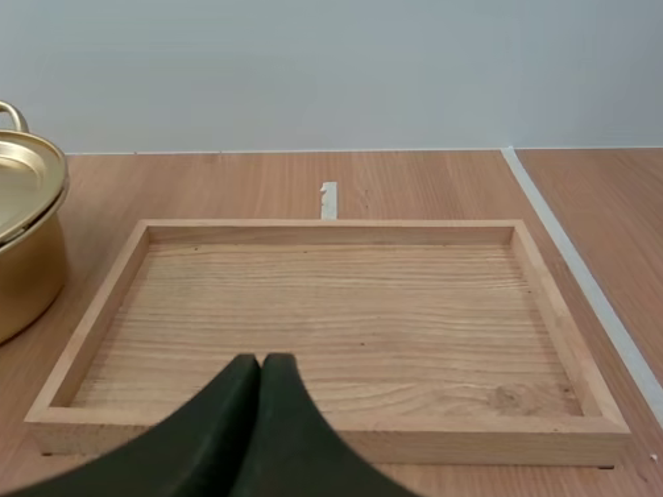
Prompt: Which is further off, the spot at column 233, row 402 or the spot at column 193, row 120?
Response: The spot at column 193, row 120

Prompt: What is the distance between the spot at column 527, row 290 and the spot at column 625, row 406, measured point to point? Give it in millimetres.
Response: About 81 mm

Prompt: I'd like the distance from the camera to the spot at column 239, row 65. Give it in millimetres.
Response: About 429 mm

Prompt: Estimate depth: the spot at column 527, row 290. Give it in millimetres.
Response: About 310 mm

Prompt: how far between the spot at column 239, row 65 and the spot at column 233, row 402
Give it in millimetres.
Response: About 393 mm

